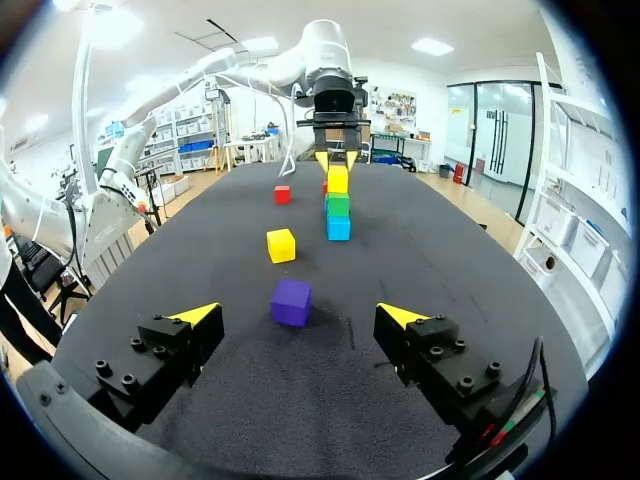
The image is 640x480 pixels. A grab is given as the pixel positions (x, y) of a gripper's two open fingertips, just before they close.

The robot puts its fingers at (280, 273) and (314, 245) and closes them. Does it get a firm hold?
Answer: No

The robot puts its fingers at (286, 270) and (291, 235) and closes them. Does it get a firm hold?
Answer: Yes

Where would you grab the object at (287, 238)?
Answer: [[261, 254], [300, 248]]

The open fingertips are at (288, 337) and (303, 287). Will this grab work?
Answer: Yes

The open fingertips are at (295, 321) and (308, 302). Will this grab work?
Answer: No

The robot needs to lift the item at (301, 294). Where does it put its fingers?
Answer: [[267, 304], [320, 314]]

